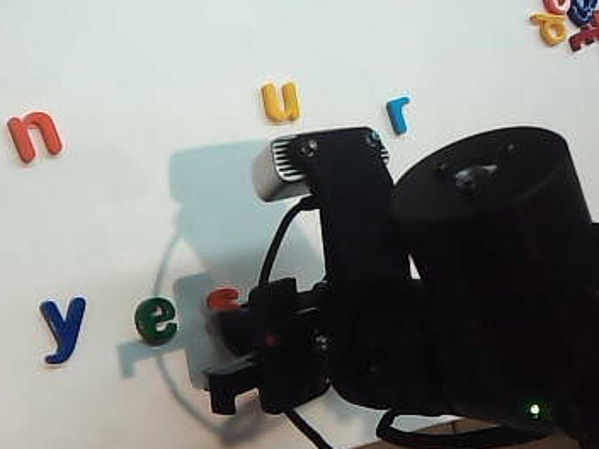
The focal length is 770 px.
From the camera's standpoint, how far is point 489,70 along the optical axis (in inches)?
23.00

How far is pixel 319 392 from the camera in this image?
0.354 m

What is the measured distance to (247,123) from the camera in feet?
1.533

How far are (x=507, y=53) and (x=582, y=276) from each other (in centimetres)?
37.5

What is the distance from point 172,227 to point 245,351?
0.281 ft

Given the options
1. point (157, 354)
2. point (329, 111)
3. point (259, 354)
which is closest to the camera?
point (259, 354)

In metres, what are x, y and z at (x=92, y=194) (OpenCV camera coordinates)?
(-0.111, -0.016, 0.409)

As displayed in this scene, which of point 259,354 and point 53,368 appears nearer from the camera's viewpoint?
point 259,354

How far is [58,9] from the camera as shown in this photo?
1.354 feet

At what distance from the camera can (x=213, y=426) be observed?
0.428 meters

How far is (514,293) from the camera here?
10.16 inches

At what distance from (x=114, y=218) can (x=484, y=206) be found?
0.229 metres

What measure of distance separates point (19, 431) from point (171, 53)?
0.224m

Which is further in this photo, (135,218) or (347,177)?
(135,218)

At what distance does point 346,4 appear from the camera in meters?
0.520

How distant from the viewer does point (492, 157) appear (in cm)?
27.1

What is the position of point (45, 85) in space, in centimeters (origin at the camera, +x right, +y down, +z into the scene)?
(-13.5, -7.4, 40.3)

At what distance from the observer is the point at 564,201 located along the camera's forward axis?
249 millimetres

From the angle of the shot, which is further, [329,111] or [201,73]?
[329,111]

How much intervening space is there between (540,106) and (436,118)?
0.106 meters

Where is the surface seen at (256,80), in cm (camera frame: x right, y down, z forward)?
(-2.7, -8.9, 47.4)

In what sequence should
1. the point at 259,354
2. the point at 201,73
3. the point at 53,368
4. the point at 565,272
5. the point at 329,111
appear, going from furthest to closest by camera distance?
the point at 329,111 → the point at 201,73 → the point at 53,368 → the point at 259,354 → the point at 565,272

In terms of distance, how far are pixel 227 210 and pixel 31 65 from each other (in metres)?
0.135
